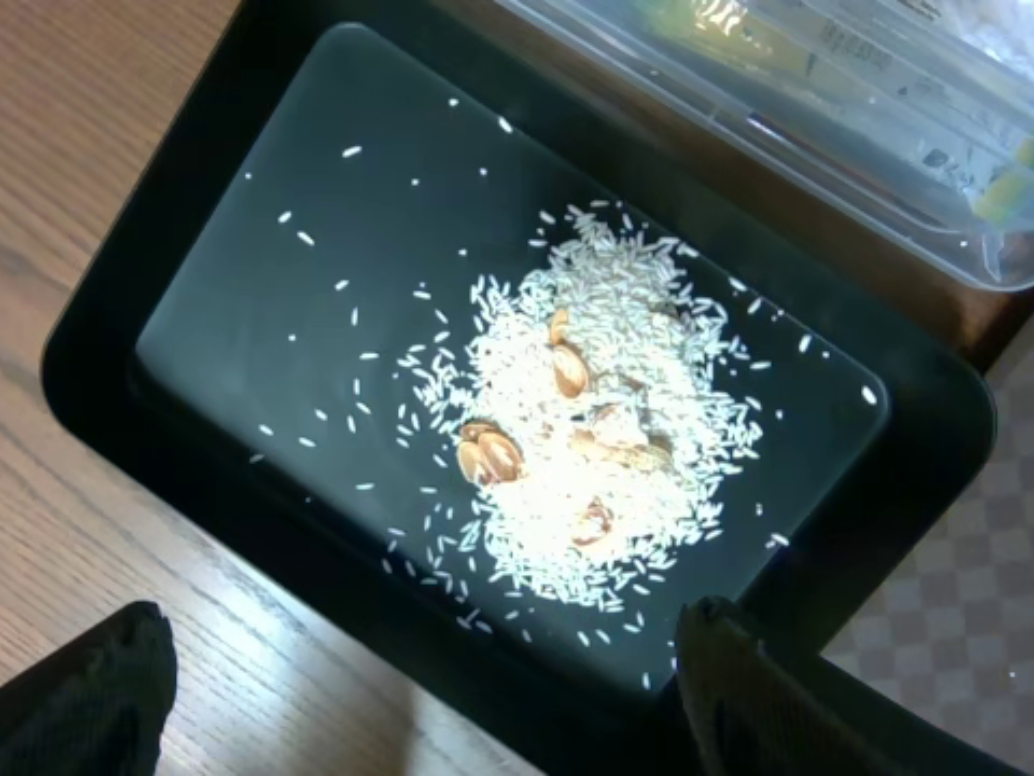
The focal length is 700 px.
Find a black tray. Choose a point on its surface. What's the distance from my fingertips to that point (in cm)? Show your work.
Where the fingertips would meet: pixel (411, 637), depth: about 9.5 cm
Black tray: pixel (177, 367), depth: about 28.1 cm
Ahead = object depth - fingertip depth = 28.1 - 9.5 = 18.6 cm
Right of the fingertips: about -9.6 cm
Down from the fingertips: about -4.3 cm
Distance = sqrt(ahead^2 + right^2 + down^2) = sqrt(18.6^2 + (-9.6)^2 + (-4.3)^2) = 21.4 cm
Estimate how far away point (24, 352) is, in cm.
29.2
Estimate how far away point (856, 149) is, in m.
0.226
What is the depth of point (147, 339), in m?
0.281
